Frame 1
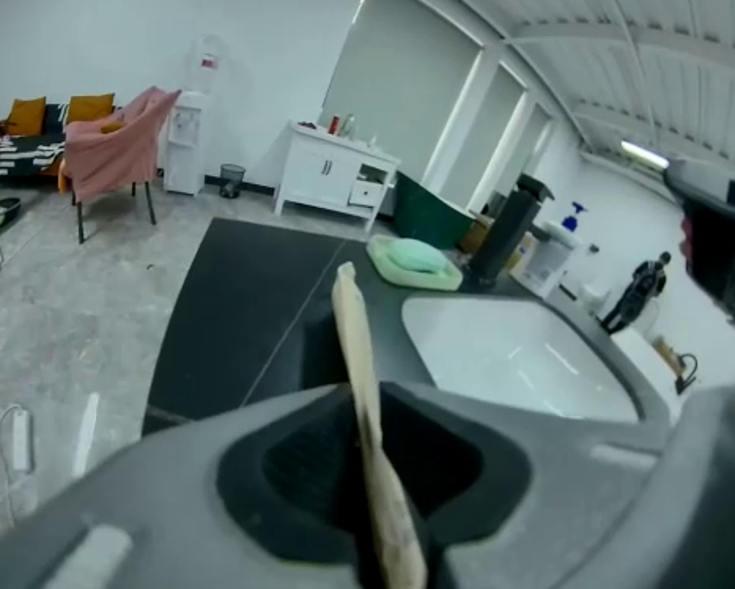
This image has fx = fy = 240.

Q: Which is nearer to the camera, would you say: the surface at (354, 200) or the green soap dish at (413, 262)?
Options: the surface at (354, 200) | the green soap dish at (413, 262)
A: the green soap dish at (413, 262)
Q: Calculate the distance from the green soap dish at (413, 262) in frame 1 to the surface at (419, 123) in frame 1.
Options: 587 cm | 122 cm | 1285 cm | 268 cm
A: 268 cm
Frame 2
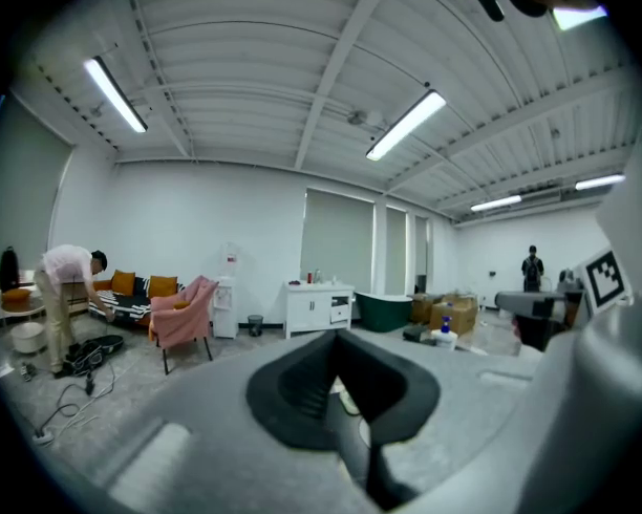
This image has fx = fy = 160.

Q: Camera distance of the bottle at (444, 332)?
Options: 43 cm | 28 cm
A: 43 cm
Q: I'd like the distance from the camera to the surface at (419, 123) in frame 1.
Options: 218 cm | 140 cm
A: 218 cm
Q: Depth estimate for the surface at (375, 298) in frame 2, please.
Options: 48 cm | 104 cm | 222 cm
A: 222 cm
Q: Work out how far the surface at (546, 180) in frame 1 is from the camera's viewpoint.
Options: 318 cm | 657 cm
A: 318 cm
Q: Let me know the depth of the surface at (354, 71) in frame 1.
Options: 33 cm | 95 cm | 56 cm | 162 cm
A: 162 cm
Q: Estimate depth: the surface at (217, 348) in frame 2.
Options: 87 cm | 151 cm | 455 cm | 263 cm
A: 151 cm
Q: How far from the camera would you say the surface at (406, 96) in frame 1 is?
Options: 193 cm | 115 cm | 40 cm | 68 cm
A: 193 cm
